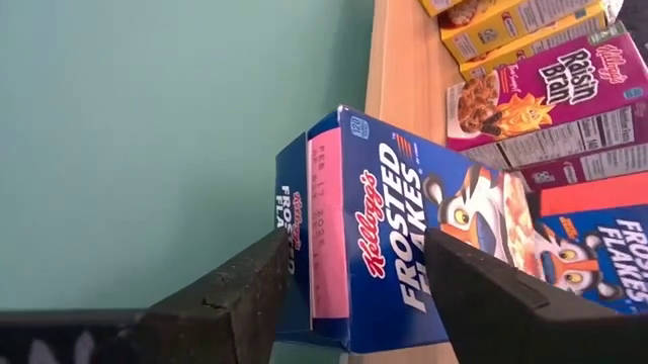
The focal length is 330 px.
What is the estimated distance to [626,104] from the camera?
18.7cm

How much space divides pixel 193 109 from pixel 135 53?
1.22 inches

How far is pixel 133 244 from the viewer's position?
118mm

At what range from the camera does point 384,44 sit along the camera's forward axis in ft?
0.679

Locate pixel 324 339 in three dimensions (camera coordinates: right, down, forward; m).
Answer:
(-0.001, 0.039, 0.083)

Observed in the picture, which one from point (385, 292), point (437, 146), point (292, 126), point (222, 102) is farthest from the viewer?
point (292, 126)

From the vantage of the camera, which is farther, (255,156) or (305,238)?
(255,156)

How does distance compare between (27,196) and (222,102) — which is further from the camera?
(222,102)

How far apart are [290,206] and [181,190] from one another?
0.060 meters

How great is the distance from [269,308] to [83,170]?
83 mm

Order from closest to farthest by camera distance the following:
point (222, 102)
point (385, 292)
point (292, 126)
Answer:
point (385, 292) < point (222, 102) < point (292, 126)

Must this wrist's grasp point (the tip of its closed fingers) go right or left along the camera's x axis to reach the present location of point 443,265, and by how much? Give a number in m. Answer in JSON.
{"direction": "right", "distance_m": 0.022}

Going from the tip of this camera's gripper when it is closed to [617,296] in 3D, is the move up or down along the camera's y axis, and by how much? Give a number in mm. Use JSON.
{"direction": "down", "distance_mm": 45}

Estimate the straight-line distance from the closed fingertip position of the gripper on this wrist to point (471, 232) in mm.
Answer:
47

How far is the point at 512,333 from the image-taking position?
0.204 ft

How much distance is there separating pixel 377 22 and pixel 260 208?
0.150 metres

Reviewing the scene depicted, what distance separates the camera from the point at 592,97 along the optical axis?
0.199 metres

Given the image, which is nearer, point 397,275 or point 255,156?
point 397,275

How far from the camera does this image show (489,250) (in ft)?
0.423

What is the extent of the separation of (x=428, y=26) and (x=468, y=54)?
0.198 feet

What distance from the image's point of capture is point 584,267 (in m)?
0.201

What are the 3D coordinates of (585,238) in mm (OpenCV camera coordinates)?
(163, 33, 205)

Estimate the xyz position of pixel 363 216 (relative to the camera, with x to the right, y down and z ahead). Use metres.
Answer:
(0.010, 0.009, 0.090)

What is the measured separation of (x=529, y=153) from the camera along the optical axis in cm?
23.3

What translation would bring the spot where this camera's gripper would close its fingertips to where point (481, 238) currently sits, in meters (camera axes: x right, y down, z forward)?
(0.050, 0.001, 0.018)

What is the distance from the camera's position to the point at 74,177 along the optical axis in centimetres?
10.9

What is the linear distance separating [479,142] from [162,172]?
20.6 centimetres
